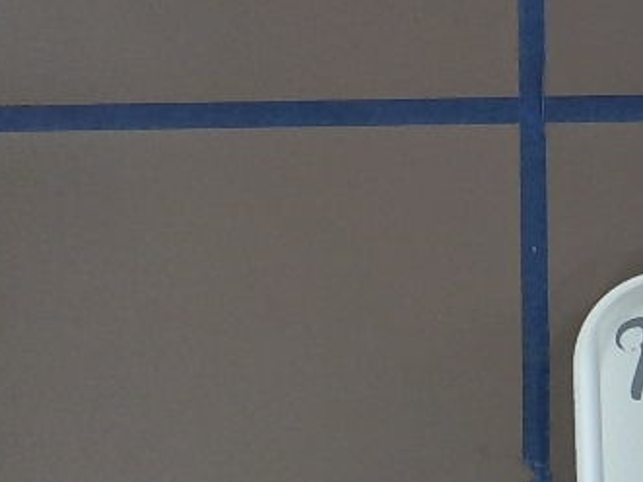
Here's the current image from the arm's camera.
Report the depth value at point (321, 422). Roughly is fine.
Roughly 34 cm.
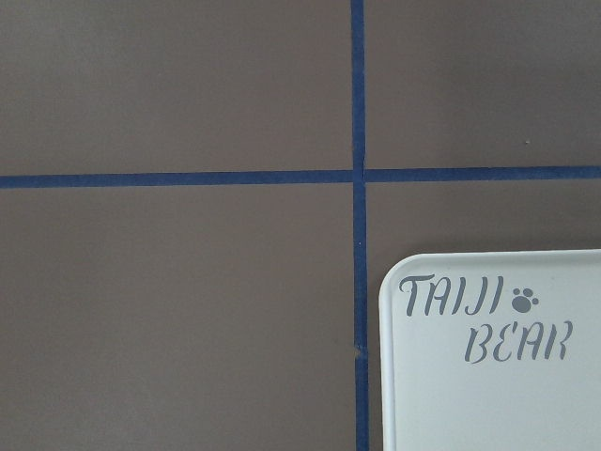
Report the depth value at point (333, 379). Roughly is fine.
Roughly 34 cm.
